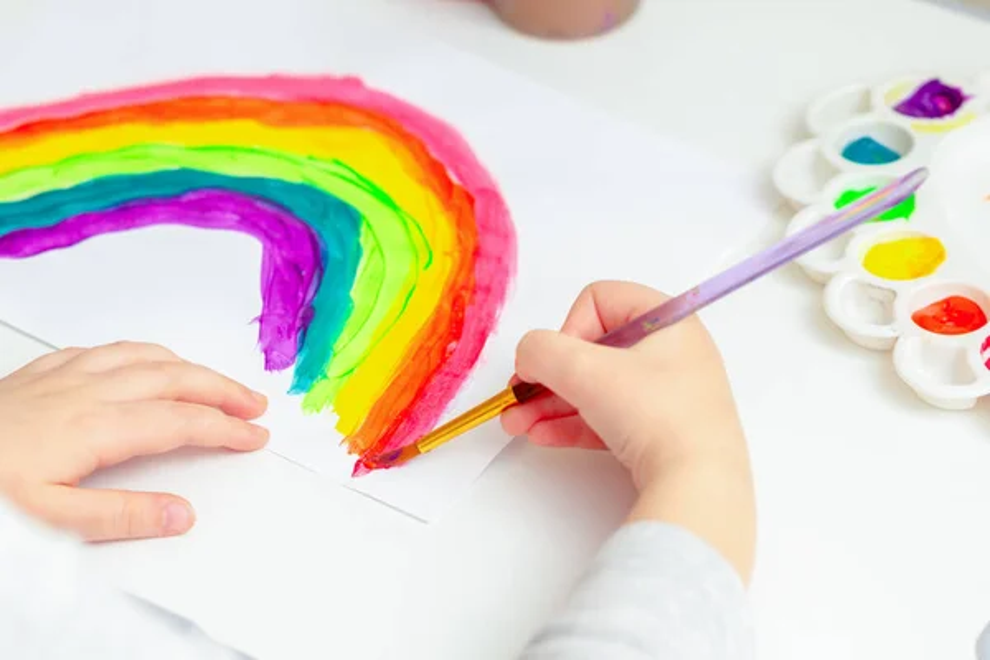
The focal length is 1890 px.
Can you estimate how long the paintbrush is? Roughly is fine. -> About 0.18 metres, I think.
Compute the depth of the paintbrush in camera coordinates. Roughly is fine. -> The depth is 0.54 metres.
